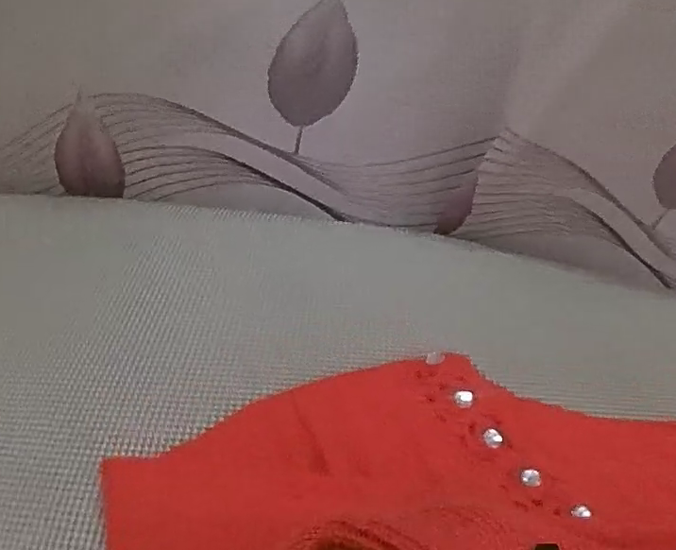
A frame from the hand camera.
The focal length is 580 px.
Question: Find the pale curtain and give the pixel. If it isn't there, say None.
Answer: (406, 5)

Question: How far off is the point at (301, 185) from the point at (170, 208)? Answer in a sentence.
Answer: That's roughly 87mm.

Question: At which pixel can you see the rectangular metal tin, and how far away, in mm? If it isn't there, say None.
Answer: None

